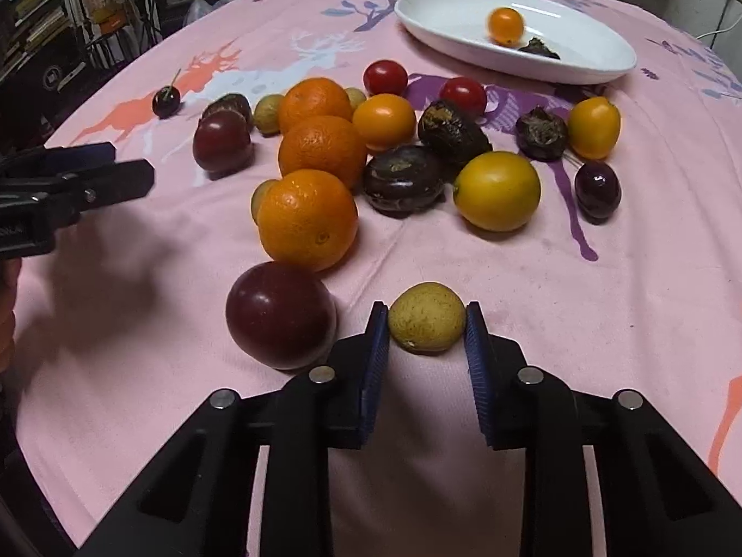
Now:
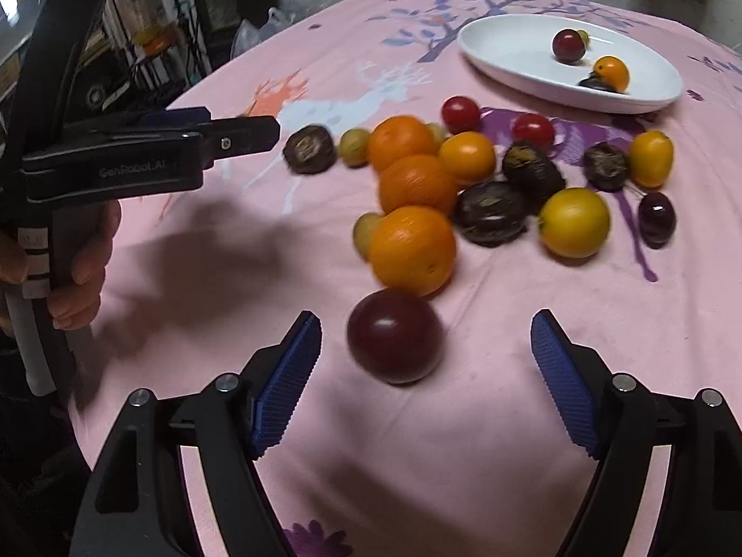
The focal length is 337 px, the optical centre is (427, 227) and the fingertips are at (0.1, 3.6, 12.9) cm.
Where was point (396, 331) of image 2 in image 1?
[272, 309]
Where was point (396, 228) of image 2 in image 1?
[283, 191]
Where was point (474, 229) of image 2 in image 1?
[379, 197]
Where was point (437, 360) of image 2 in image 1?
[328, 344]
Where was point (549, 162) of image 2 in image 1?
[473, 126]
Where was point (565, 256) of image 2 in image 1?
[487, 229]
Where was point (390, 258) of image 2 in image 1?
[275, 226]
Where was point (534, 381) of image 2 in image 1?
[443, 371]
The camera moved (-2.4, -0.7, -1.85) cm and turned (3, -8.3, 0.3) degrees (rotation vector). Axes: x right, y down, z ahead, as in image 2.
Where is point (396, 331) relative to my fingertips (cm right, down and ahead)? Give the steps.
Same point in image 1: (272, 309)
Lens distortion: too large to triangulate
Depth by eye ≈ 12.0 cm
Right of the camera = (x - centre x) * depth / focal length = (396 - 427) * 12.0 / 337 = -1.1 cm
Down from the camera = (y - centre y) * depth / focal length = (331 - 227) * 12.0 / 337 = 3.7 cm
Offset = (right, down, depth) - fingertips = (-1.1, 3.7, 12.0) - (0.1, 3.6, 12.9) = (-1.2, 0.1, -0.9) cm
Would the fingertips close on that exact spot? yes
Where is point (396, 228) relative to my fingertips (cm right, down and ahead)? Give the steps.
Same point in image 1: (283, 191)
Lens distortion: too large to triangulate
Depth by eye ≈ 14.8 cm
Right of the camera = (x - centre x) * depth / focal length = (396 - 427) * 14.8 / 337 = -1.4 cm
Down from the camera = (y - centre y) * depth / focal length = (228 - 227) * 14.8 / 337 = 0.0 cm
Offset = (right, down, depth) - fingertips = (-1.4, 0.0, 14.8) - (0.1, 3.6, 12.9) = (-1.5, -3.6, 1.9) cm
Would the fingertips close on that exact spot? no
